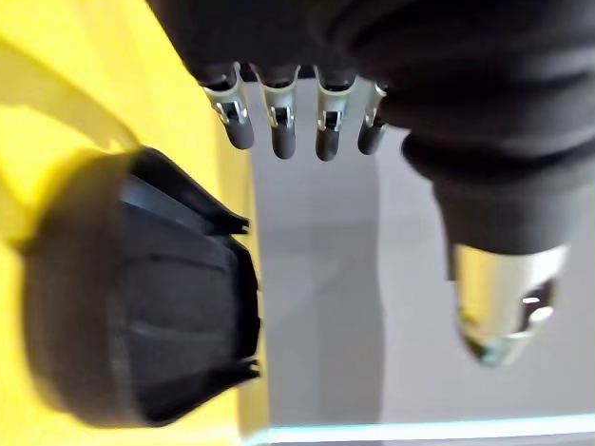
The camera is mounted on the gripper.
**If I'm looking through this camera, how far away is the surface at (90, 50) (millimetres)? Tell me briefly.**
It's roughly 159 millimetres from the lens.

**The surface at (107, 78) and the surface at (269, 11): distance (millimetres)? Tell me briefly.**
Roughly 152 millimetres.

**From the camera, how far is the surface at (269, 11) (millimetres)? Tell me briefly.**
I'd estimate 61 millimetres.

**Find the distance between the surface at (159, 371) and the camera. I need it in millimetres. Tell me briefly.**
I'd say 180 millimetres.

**What's the camera's distance to the surface at (247, 24) (millimetres)? Tell me briefly.**
The depth is 68 millimetres.

**depth check: the surface at (32, 93) beyond the surface at (480, 318)?**
Yes

**Please estimate how far the surface at (90, 50) lies from the surface at (159, 371). I need it in millimetres. Tell me briefly.**
Straight line: 181 millimetres.

